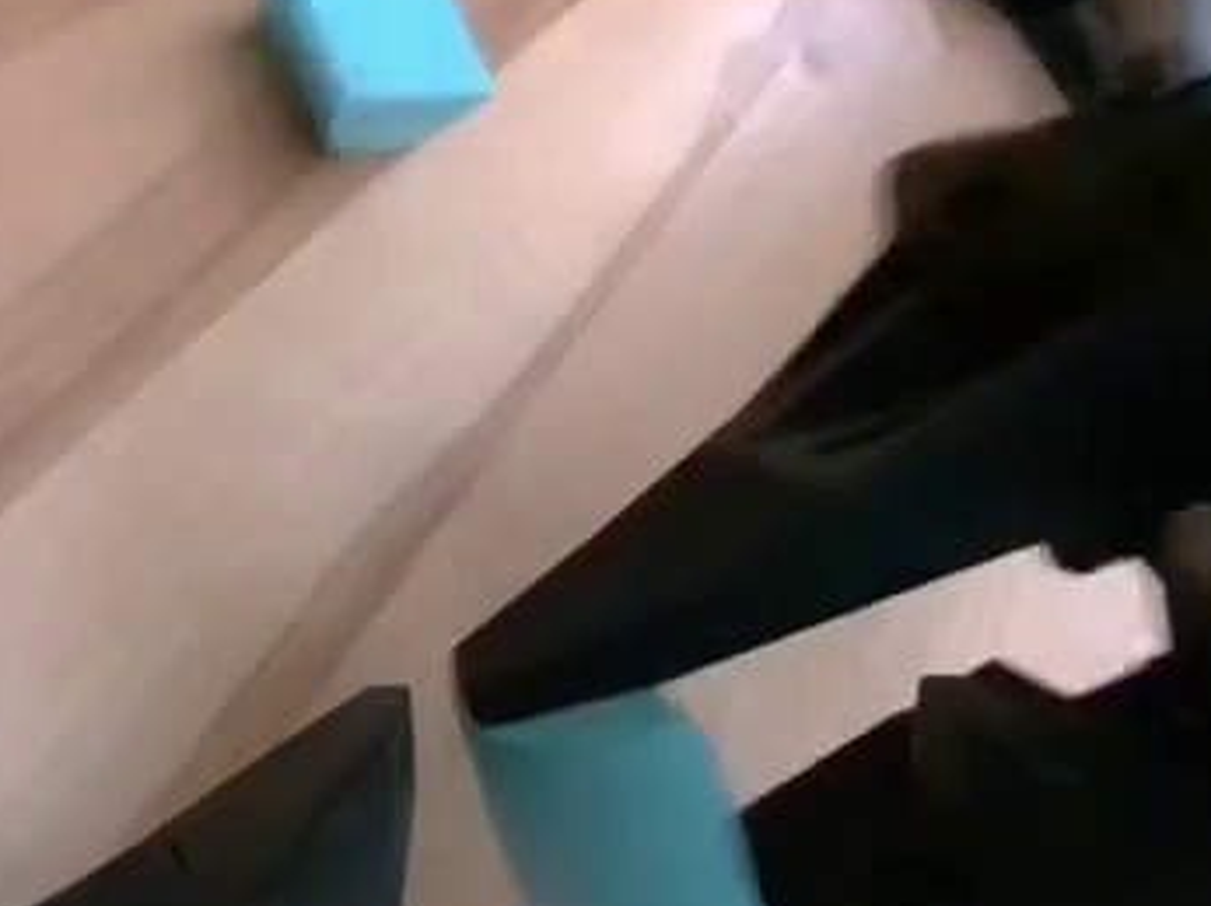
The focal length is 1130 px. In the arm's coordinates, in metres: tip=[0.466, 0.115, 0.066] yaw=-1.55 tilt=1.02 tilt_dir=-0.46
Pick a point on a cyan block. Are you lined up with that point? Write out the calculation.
Cyan block: at (624, 858)
Going straight down, the gripper lands at: (649, 722)
Offset right in the image ≈ -0.004 m
Offset up in the image ≈ -0.013 m
Image right, in the arm's axes = (cos(yaw), sin(yaw)) = (cos(-1.55), sin(-1.55)) = (0.021, -1.000)
Image up, in the arm's axes = (-sin(yaw), cos(yaw)) = (1.000, 0.021)
Move = offset right * image right + offset up * image up = -0.004 * (0.021, -1.000) + (-0.013) * (1.000, 0.021) = (-0.013, 0.004) m
Target = tip + move = (0.466, 0.115) + (-0.013, 0.004) = (0.453, 0.119) m
Length of the move = sqrt((-0.013)^2 + 0.004^2) = 0.014 m
Lined up (within 0.02 m)? 0.014 < 0.02, so yes
